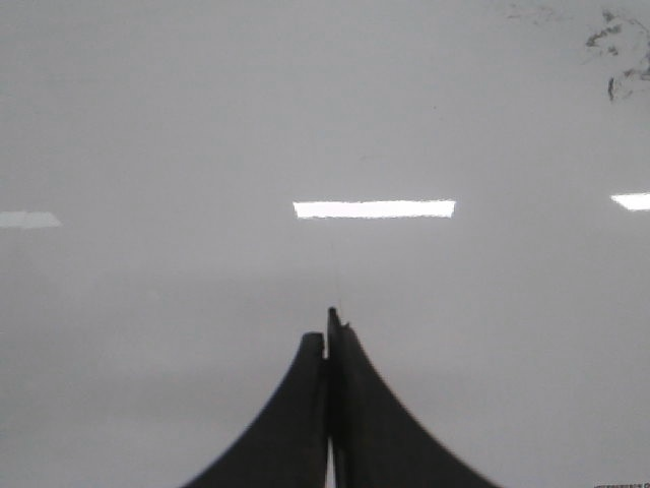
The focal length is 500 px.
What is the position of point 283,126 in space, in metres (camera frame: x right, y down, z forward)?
(-0.024, -0.067, 0.316)

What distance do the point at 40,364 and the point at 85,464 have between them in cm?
6.9

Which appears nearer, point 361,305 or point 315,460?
point 315,460

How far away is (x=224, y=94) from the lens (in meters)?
0.317

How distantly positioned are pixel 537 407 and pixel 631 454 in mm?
64

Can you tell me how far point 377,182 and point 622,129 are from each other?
0.155 metres

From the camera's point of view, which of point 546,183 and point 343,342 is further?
point 546,183

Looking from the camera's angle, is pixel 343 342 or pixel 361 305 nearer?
pixel 343 342

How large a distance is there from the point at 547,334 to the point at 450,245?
80 millimetres

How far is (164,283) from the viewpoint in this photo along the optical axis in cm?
31.6

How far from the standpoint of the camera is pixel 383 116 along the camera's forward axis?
0.315m

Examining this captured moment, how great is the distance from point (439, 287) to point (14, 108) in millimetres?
294

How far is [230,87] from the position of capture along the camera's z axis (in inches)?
12.50

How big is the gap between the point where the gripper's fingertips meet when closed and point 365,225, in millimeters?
201

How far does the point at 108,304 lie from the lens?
31.8 cm

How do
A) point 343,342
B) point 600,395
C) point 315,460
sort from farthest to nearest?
point 600,395 > point 343,342 > point 315,460

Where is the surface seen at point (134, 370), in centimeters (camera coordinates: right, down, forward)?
(-11.7, 8.7, 31.5)

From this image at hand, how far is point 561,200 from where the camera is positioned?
31.1 cm

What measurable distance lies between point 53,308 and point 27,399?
0.059 m

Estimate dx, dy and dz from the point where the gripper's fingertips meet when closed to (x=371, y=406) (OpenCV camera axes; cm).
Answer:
(0.5, -0.4, -3.6)

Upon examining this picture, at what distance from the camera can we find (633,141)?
312 millimetres

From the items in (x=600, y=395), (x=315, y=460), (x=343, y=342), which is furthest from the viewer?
(x=600, y=395)

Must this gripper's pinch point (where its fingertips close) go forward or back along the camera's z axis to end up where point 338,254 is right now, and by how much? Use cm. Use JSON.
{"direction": "forward", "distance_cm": 19.6}

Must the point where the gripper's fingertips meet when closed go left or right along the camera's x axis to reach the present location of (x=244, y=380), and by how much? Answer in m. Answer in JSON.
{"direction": "left", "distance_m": 0.051}

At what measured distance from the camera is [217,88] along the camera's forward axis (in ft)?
1.042

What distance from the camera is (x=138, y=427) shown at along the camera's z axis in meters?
0.316

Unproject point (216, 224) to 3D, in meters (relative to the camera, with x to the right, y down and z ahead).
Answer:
(-0.066, -0.005, 0.315)
